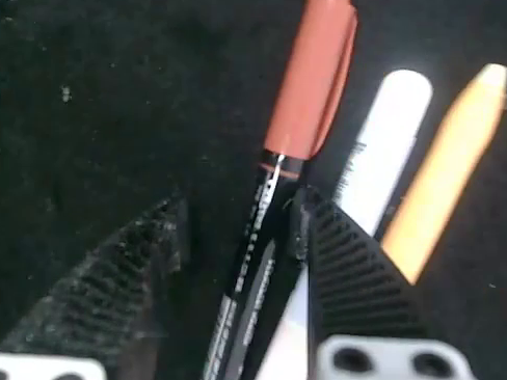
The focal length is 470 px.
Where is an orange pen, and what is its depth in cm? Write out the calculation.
Pixel: (447, 165)
Endpoints: (425, 158), (468, 180)
Apparent size = √((468 − 425)² + (180 − 158)²) = 48 px
True size ≈ 1.2 cm
Distance from the camera = focal length × true size ÷ apparent size = 470 × 1.2 ÷ 48 = 11.8 cm
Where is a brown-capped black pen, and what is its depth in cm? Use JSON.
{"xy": [301, 103], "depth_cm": 11.5}
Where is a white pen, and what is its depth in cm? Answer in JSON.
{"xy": [381, 139], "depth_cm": 12.2}
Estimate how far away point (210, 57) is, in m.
0.120
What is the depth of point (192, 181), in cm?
12.5
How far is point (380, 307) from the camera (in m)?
0.089
